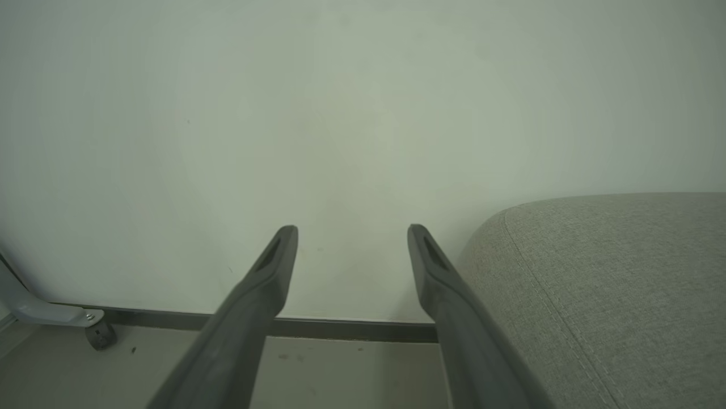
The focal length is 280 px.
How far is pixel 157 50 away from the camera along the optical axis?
314mm

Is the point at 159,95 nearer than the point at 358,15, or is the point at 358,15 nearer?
the point at 358,15

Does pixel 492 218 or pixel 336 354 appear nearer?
pixel 492 218

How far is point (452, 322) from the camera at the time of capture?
0.07 metres

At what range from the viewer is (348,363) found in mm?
497

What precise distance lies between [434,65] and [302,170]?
201mm

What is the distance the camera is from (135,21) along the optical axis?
0.986 ft

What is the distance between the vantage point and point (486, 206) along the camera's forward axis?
0.36m

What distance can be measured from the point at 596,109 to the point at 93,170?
2.232 ft

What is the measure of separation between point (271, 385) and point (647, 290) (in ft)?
1.67

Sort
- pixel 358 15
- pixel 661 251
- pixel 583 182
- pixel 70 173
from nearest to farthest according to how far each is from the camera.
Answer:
1. pixel 661 251
2. pixel 358 15
3. pixel 583 182
4. pixel 70 173

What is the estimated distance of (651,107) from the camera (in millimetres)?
279

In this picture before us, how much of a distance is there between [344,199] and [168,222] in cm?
29.9

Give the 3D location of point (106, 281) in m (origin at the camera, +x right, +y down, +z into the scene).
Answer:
(-0.516, 0.106, 0.537)

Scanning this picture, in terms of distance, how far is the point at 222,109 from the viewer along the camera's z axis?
34.2cm

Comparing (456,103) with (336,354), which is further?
(336,354)

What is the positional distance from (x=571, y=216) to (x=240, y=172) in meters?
0.39

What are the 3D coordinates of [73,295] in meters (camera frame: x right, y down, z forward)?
(-0.634, 0.144, 0.574)

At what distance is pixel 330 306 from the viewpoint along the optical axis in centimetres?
50.2

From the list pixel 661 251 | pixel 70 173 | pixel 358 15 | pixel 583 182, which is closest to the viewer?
pixel 661 251

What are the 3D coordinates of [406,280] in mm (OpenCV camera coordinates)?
(70, 85, 451)

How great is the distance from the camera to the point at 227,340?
0.06 meters

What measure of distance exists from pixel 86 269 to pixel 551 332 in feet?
2.48
